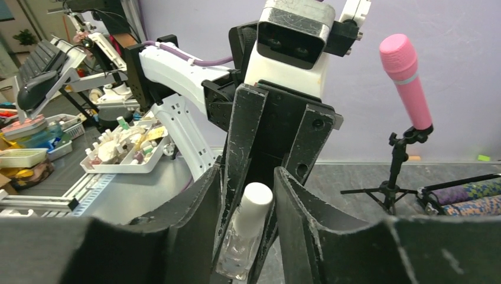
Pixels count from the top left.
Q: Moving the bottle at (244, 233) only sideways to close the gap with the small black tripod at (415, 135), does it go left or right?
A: right
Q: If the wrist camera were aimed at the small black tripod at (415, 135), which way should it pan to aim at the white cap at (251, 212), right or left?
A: left
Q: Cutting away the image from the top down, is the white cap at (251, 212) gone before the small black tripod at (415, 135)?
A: no
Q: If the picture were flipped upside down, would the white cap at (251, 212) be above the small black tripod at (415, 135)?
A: yes
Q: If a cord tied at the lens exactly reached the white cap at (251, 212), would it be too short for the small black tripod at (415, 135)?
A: yes
